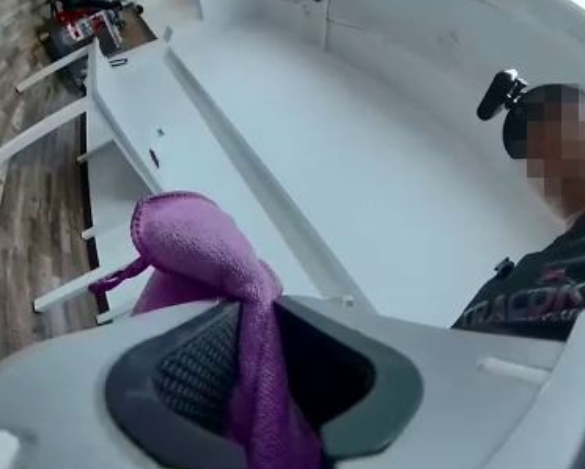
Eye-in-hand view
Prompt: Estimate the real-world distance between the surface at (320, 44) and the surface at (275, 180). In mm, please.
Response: 2089 mm

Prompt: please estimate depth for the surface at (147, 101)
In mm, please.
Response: 2054 mm

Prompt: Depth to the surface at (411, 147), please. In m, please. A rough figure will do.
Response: 1.79 m

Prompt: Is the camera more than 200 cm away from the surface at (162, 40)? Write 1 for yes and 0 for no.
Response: 1

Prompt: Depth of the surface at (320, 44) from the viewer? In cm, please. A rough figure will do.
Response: 233 cm

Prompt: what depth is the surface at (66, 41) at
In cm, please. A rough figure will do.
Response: 142 cm

